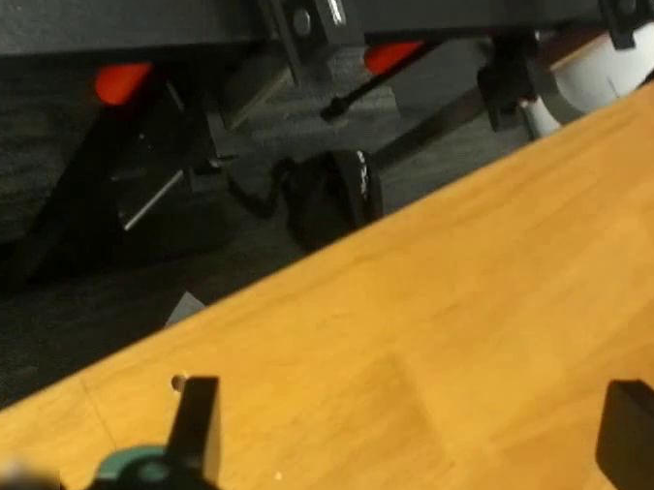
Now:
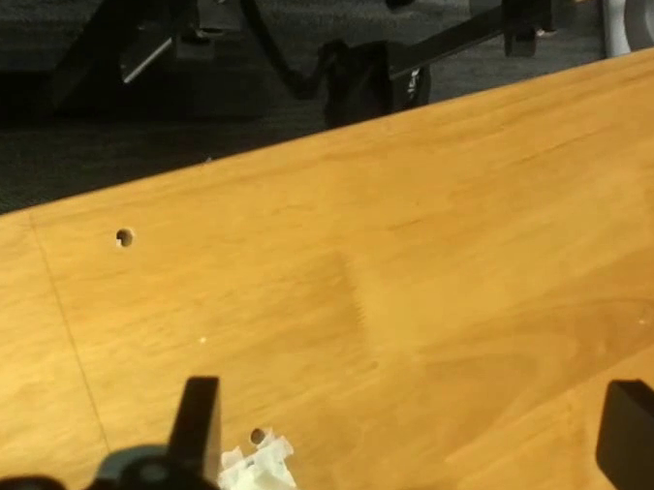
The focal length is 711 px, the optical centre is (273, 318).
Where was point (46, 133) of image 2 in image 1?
[22, 300]
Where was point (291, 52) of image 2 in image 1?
[244, 178]
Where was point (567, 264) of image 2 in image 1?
[602, 319]
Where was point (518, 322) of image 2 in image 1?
[575, 387]
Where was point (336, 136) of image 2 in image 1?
[361, 237]
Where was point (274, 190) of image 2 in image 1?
[315, 303]
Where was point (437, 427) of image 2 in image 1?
out of view
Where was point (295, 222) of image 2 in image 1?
[342, 331]
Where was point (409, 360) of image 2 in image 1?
[483, 450]
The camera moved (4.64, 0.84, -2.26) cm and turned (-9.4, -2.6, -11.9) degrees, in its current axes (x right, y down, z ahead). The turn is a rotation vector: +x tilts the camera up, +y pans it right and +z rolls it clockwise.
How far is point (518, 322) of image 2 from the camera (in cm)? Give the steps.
Match in image 1: (575, 387)
Lens distortion: small
Without the rotation = (575, 387) rotated by (9.4, 2.6, 11.9) degrees = (602, 336)
Disparity in x = 602 - 518 = 84 px
Pixels from centre = 602 - 273 = 329 px
Depth = (focal length · move right - pixels from centre · move ahead) / disparity = (711 · 4.64 - 329 · (-2.26)) / 84 = (3299.04 - (-743.54)) / 84 = 4042.58 / 84 = 48.1 cm
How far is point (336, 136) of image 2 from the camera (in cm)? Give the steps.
Match in image 1: (361, 237)
Lens distortion: small
Without the rotation = (361, 237) rotated by (9.4, 2.6, 11.9) degrees = (425, 140)
Disparity in x = 425 - 336 = 89 px
Pixels from centre = 425 - 273 = 152 px
Depth = (focal length · move right - pixels from centre · move ahead) / disparity = (711 · 4.64 - 152 · (-2.26)) / 89 = (3299.04 - (-343.52)) / 89 = 3642.56 / 89 = 40.9 cm
